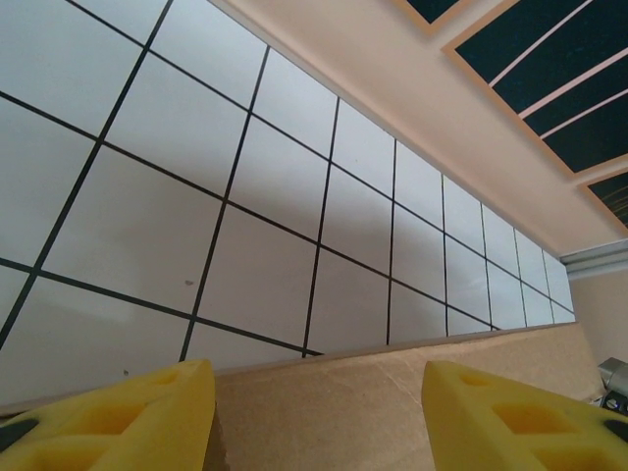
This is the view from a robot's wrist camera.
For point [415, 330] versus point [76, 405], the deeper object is point [415, 330].
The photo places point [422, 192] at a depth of 511 mm.
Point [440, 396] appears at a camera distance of 83 mm.
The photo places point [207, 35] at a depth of 363 mm.
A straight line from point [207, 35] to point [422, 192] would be 314 mm long.
